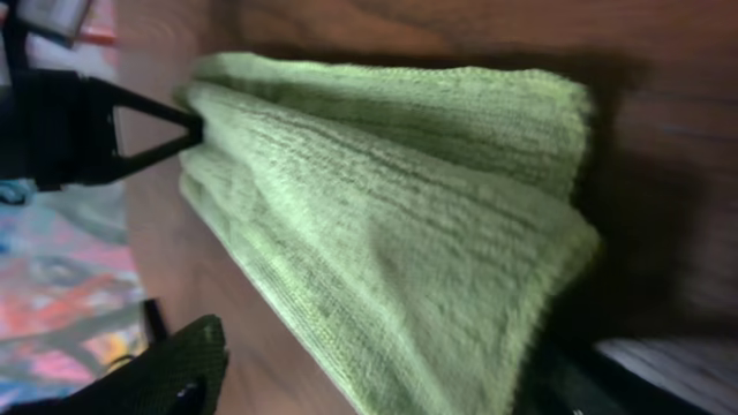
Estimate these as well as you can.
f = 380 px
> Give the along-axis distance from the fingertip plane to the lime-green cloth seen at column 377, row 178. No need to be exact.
0.03 m.
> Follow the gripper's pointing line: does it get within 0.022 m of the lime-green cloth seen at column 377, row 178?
No.
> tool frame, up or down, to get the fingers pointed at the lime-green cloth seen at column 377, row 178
Up.
